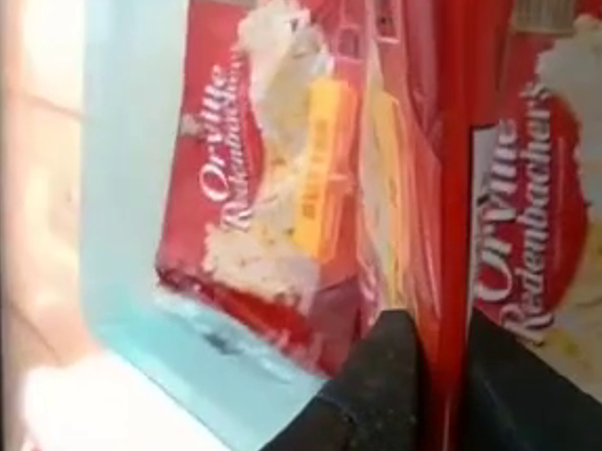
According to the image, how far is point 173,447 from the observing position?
386mm

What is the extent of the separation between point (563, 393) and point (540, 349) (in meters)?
0.12

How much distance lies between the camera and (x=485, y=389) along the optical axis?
0.244 ft

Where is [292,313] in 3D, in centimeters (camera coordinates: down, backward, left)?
(3.2, -24.5, 0.2)

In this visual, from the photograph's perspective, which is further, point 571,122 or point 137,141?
point 137,141

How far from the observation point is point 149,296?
297mm

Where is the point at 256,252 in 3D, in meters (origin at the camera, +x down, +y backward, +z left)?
(0.010, -0.255, 0.016)

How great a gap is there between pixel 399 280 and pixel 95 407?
1.341 ft

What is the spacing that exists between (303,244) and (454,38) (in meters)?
0.16

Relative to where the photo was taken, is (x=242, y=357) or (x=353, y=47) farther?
(x=242, y=357)

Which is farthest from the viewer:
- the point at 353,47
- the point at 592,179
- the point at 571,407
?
the point at 353,47

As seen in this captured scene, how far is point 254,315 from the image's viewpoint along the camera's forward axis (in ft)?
0.84

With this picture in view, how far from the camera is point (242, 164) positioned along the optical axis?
0.26 m

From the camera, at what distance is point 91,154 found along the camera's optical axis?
10.81 inches

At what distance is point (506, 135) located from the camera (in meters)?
0.18

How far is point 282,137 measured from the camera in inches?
9.42

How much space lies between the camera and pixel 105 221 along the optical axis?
11.15 inches

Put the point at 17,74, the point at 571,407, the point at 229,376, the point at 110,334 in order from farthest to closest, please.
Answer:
the point at 17,74
the point at 110,334
the point at 229,376
the point at 571,407

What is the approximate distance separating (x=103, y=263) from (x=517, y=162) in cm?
17.9

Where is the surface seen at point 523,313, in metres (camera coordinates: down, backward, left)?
(0.024, -0.183, -0.062)

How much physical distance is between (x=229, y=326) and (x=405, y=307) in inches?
6.90

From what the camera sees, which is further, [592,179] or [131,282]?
[131,282]

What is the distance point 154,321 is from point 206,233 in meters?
0.05
